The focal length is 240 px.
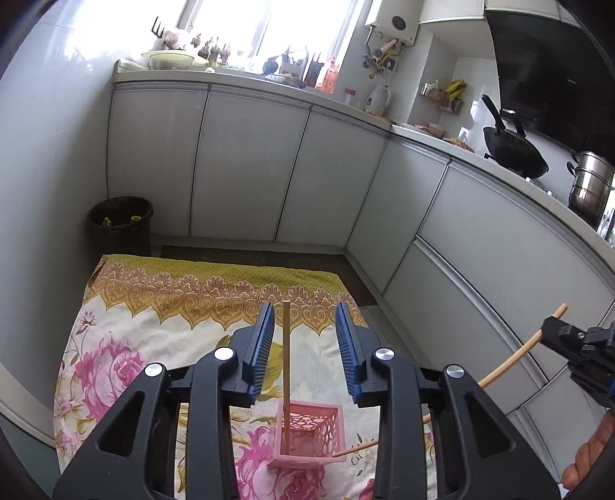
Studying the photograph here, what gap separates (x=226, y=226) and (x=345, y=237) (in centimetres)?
62.1

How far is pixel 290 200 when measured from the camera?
103.5cm

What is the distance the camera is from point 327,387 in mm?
356

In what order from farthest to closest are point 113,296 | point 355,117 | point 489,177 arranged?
1. point 355,117
2. point 489,177
3. point 113,296

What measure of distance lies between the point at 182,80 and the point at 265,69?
71.4 cm

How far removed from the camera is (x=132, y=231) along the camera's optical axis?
0.59 meters

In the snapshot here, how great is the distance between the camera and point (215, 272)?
0.49 metres

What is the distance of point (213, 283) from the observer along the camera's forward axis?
46.4 cm

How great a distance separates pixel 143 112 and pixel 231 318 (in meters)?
0.80

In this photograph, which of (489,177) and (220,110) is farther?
(220,110)

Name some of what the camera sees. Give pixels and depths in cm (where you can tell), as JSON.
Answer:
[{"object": "steel pot", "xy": [590, 185]}, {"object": "dark bin", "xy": [121, 223]}, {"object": "floral cloth", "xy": [127, 346], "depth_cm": 28.2}, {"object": "cluttered counter", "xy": [246, 82], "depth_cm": 67.3}, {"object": "chopstick", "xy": [285, 369]}, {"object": "wok", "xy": [515, 150]}]

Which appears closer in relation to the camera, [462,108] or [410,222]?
[410,222]

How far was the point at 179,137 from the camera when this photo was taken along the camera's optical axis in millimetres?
714

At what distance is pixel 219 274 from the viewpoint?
0.49 m

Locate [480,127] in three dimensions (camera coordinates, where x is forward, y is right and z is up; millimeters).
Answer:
(969, 1013, 730)

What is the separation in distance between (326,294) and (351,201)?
0.70 meters

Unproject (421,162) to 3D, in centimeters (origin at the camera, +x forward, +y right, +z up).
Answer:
(81.4, 45.1, 35.1)

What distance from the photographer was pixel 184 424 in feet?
0.75
